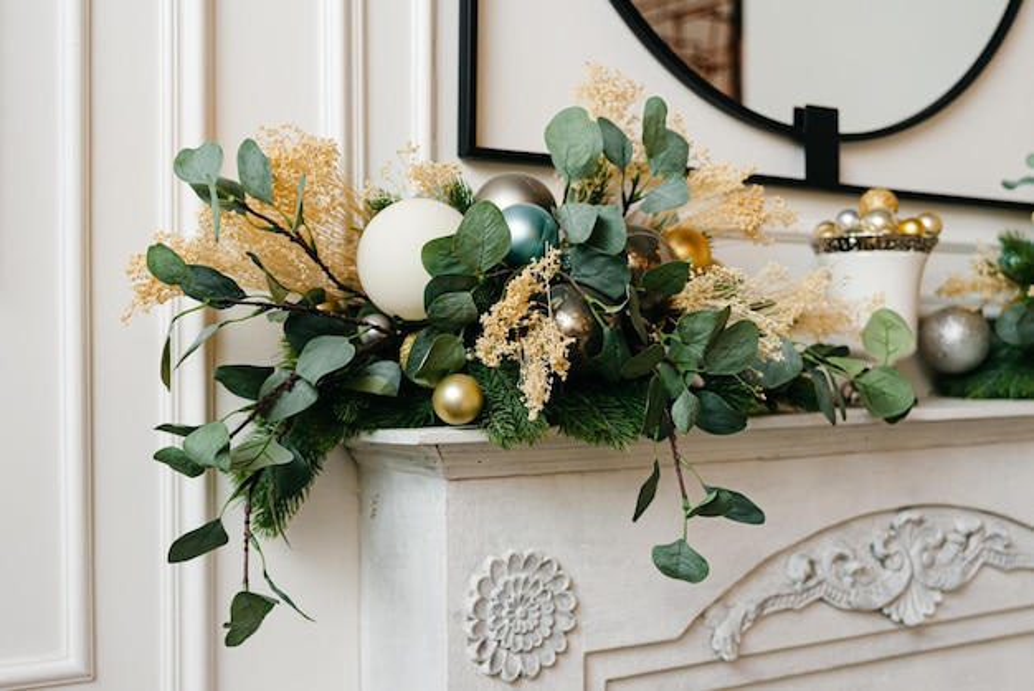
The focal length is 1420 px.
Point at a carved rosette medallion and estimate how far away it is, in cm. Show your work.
Location: (517, 614)
Endpoints: (502, 680), (535, 551)
Size in pixels = sqrt((535 - 502)^2 + (680 - 551)^2) = 133 px
True size: about 14.3 cm
Depth = focal length * true size / size in pixels = 1420 * 14.3 / 133 = 152.7 cm
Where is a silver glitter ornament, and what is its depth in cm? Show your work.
Location: (953, 339)
Endpoints: (917, 344), (990, 334)
Size in pixels = sqrt((990 - 917)^2 + (344 - 334)^2) = 74 px
True size: about 10.1 cm
Depth = focal length * true size / size in pixels = 1420 * 10.1 / 74 = 193.8 cm
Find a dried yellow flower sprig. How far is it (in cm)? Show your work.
Location: (266, 245)
Endpoints: (124, 316), (350, 187)
Size in pixels = sqrt((350 - 124)^2 + (316 - 187)^2) = 260 px
True size: about 28.1 cm
Depth = focal length * true size / size in pixels = 1420 * 28.1 / 260 = 153.5 cm
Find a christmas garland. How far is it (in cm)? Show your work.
Location: (484, 323)
Endpoints: (141, 303), (901, 323)
Size in pixels = sqrt((901 - 141)^2 + (323 - 303)^2) = 760 px
True size: about 78.6 cm
Depth = focal length * true size / size in pixels = 1420 * 78.6 / 760 = 146.9 cm
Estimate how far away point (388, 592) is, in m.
1.62
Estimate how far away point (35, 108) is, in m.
1.55
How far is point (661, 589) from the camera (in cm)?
162.6
